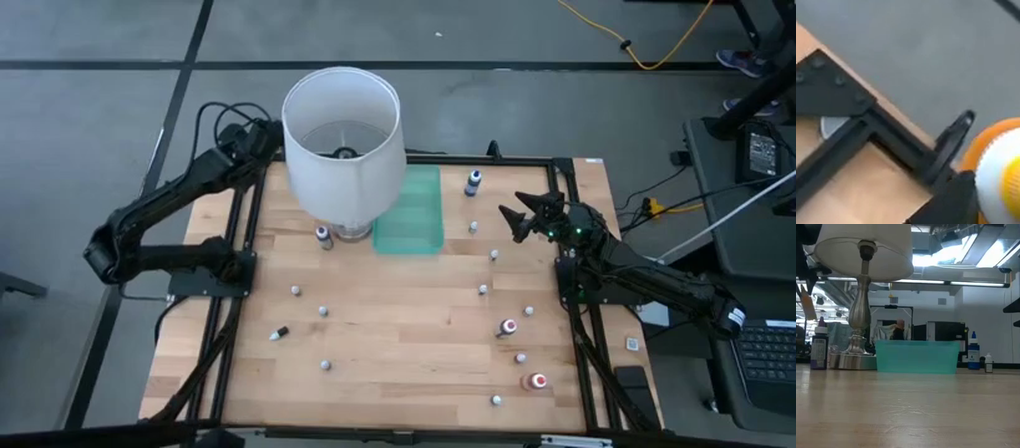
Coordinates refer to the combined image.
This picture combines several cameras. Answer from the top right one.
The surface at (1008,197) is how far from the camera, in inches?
Approx. 3.5 in.
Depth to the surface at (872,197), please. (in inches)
Approx. 12.5 in.
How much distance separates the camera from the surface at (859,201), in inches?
Approx. 12.4 in.
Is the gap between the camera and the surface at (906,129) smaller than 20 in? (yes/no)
Yes.
